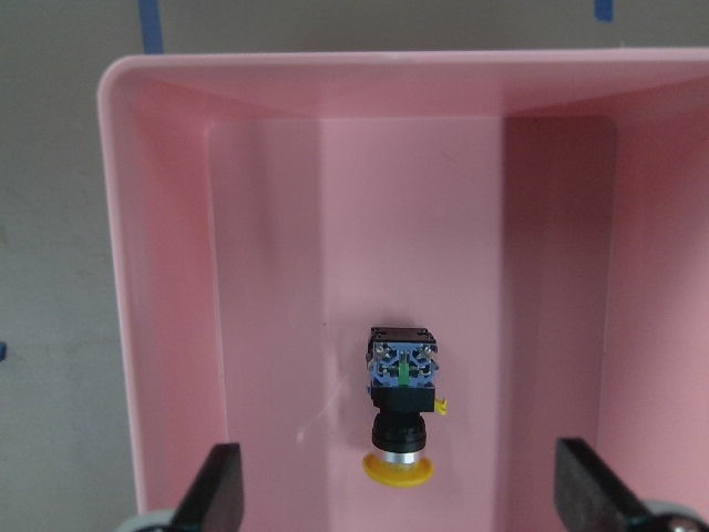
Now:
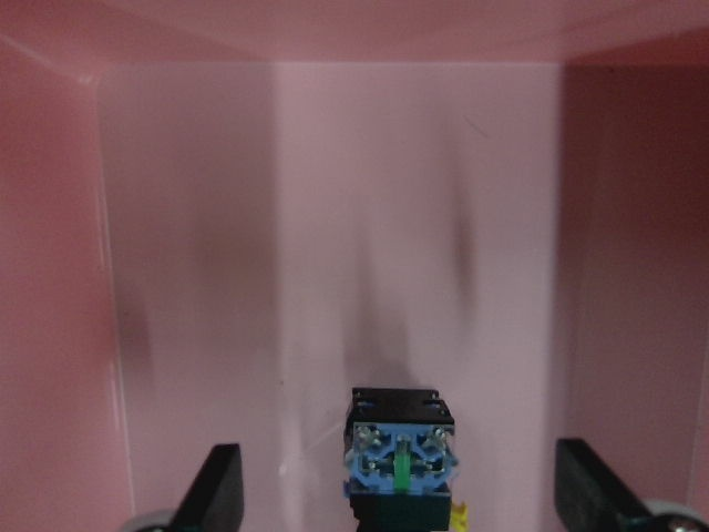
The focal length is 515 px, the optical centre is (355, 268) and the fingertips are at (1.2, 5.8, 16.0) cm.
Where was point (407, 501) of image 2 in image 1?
[407, 392]
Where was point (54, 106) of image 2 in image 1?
[188, 152]
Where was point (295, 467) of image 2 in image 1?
[333, 381]
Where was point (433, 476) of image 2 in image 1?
[423, 376]
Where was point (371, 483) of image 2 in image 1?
[384, 381]
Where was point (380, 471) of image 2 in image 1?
[390, 374]
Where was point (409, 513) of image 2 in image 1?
[408, 400]
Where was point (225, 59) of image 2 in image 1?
[288, 118]
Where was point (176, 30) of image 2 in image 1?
[264, 108]
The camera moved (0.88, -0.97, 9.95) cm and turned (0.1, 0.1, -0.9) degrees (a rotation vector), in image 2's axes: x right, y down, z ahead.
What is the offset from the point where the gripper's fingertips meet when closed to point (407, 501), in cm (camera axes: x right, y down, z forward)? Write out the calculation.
Match in image 1: (407, 392)
Lens distortion: small
Without the rotation = (407, 392) rotated by (-0.1, -0.1, 0.9) degrees = (404, 394)
Shift in y = 394 - 501 = -107 px
Pixels from centre = 394 - 268 = 126 px
Depth = (focal length × move down - pixels from centre × move ahead) / shift = (515 × (-0.97) - 126 × 9.95) / (-107) = (-499.55 - 1253.7) / (-107) = -1753.25 / (-107) = 16.4 cm
Right of the camera = (x - centre x) × depth / focal length = (407 - 355) × 16.4 / 515 = 1.7 cm
Down from the camera = (y - centre y) × depth / focal length = (501 - 268) × 16.4 / 515 = 7.4 cm
From the fingertips = (right, down, depth) - fingertips = (1.7, 7.4, 16.4) - (1.2, 5.8, 16.0) = (0.5, 1.6, 0.4) cm
Between the fingers? maybe
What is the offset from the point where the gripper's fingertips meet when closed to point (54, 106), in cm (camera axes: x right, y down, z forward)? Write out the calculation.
Match in image 1: (188, 152)
Lens distortion: small
Without the rotation = (188, 152) rotated by (-0.1, -0.1, 0.9) degrees = (189, 150)
Shift in x = 189 - 54 = 135 px
Pixels from centre = 189 - 355 = -166 px
Depth = (focal length × move right - pixels from centre × move ahead) / shift = (515 × 0.88 - (-166) × 9.95) / 135 = (453.2 - (-1651.7)) / 135 = 2104.9 / 135 = 15.6 cm
Right of the camera = (x - centre x) × depth / focal length = (54 - 355) × 15.6 / 515 = -9.1 cm
Down from the camera = (y - centre y) × depth / focal length = (106 - 268) × 15.6 / 515 = -4.9 cm
From the fingertips = (right, down, depth) - fingertips = (-9.1, -4.9, 15.6) - (1.2, 5.8, 16.0) = (-10.3, -10.7, -0.4) cm
Between the fingers? no
